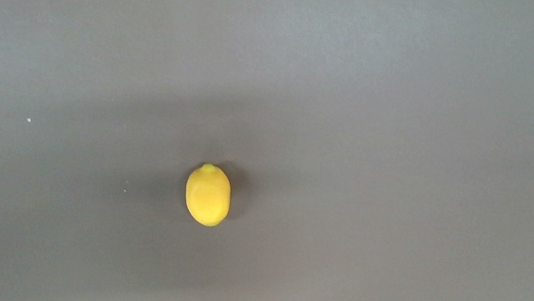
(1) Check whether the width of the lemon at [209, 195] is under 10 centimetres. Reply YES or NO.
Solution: YES.
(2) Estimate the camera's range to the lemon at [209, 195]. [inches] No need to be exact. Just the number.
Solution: 20
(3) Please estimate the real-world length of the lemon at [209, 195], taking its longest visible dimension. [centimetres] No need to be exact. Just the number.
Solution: 9
